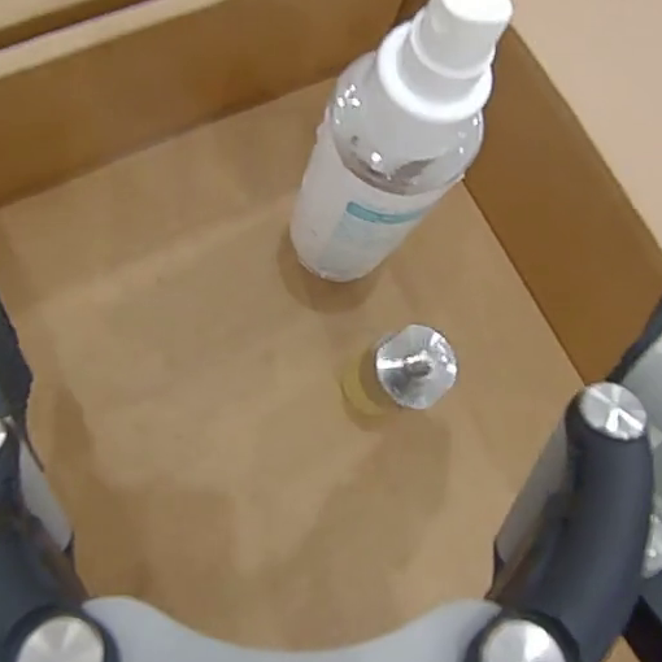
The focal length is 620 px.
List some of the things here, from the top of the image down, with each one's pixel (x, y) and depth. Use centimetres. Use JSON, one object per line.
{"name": "metal cylinder", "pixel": [413, 367], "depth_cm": 18.4}
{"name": "small silver metal knob", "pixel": [609, 408], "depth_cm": 8.5}

